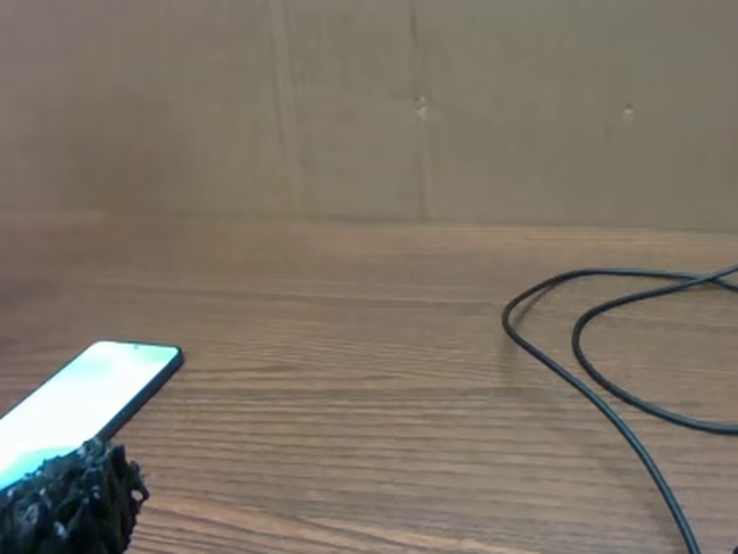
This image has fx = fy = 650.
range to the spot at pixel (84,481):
8.8 centimetres
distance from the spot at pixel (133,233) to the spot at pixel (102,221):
6.5 centimetres
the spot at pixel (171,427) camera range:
41.5 centimetres
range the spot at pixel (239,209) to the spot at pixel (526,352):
40.4 centimetres
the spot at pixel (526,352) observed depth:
43.5 centimetres
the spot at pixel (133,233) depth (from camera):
71.3 centimetres
